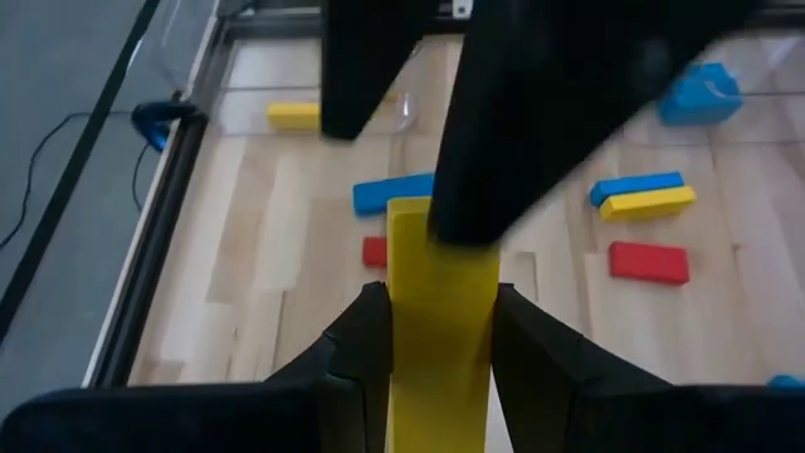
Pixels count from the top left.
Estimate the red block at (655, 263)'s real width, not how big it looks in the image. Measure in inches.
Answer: about 1.2 in
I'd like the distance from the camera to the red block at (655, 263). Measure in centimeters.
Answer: about 35.1 cm
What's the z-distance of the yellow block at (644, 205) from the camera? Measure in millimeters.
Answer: about 363 mm
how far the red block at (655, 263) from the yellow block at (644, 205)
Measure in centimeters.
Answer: about 5.2 cm
